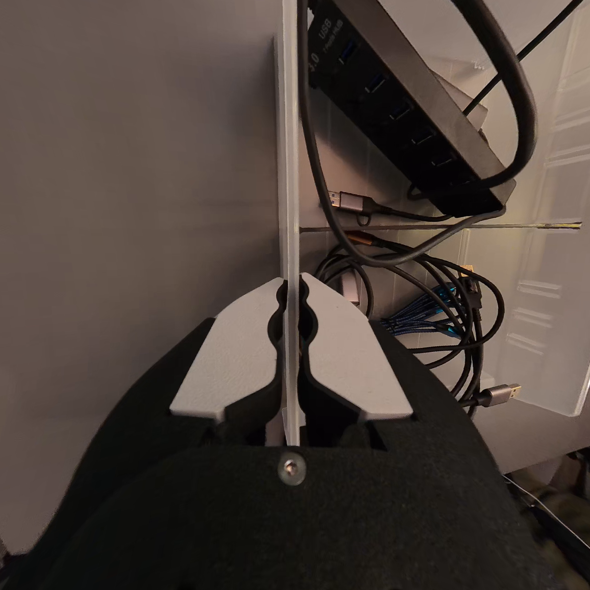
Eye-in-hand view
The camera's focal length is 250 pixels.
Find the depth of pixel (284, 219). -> The depth of pixel (284, 219) is 6.2 in.
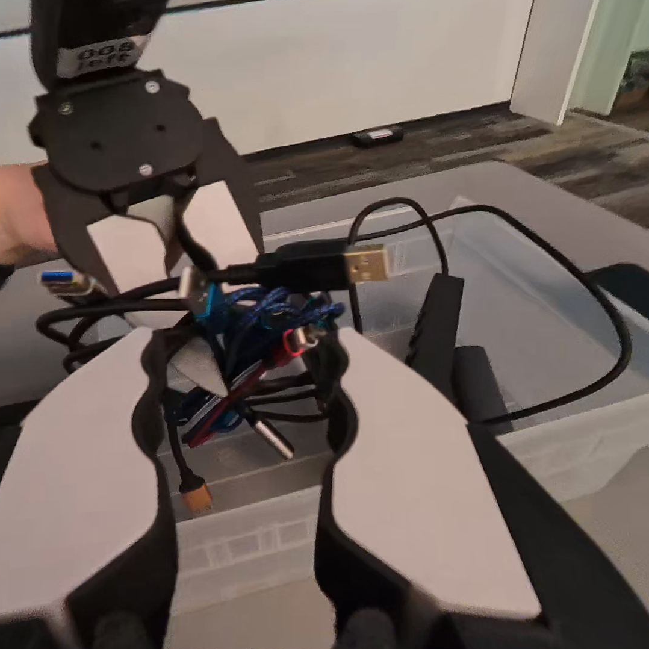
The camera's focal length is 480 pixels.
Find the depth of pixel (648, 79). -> The depth of pixel (648, 79) is 136.2 in.
